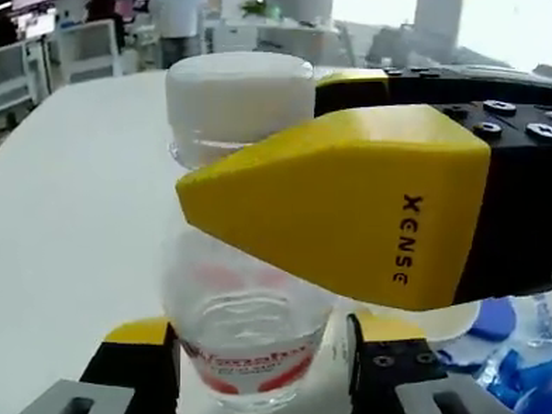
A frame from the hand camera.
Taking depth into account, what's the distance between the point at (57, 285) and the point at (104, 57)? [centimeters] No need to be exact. 217 cm
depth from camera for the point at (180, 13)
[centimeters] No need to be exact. 194 cm
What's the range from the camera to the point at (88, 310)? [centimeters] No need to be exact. 19 cm
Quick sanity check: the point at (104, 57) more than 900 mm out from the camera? yes
